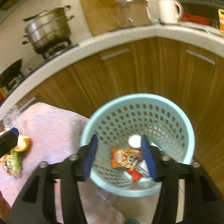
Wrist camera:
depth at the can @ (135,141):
35.7 cm
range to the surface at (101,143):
32.5 cm
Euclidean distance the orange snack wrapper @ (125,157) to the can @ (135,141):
7.5 cm
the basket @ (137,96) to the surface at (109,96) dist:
29.3 cm
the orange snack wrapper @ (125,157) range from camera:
36.7 cm
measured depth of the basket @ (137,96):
30.6 cm
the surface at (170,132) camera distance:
28.4 cm
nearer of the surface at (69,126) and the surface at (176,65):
the surface at (69,126)
